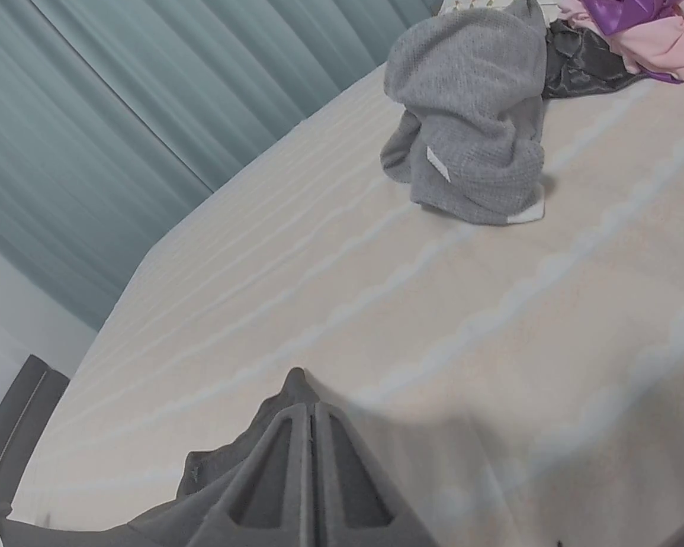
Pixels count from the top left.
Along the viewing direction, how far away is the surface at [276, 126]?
128.1 cm.
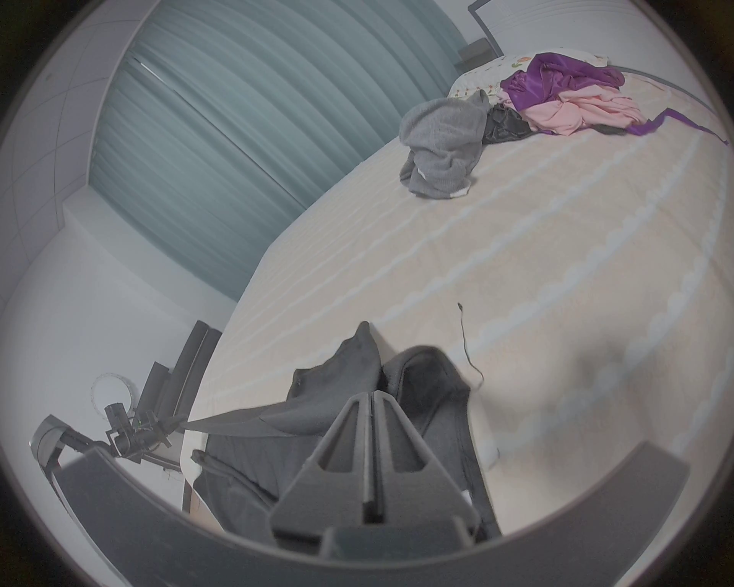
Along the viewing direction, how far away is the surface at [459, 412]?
12.1 cm.
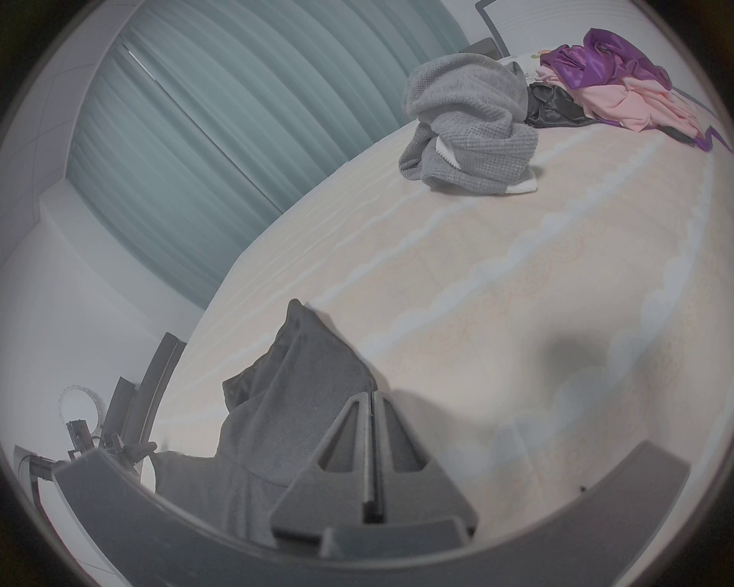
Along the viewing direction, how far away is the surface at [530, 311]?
7.9 cm.
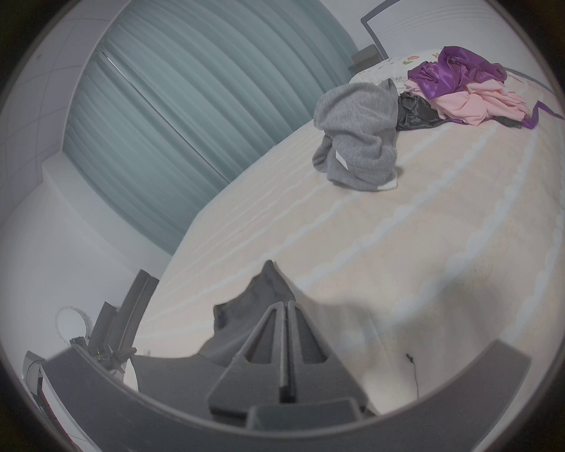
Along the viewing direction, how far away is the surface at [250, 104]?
103.9 cm.
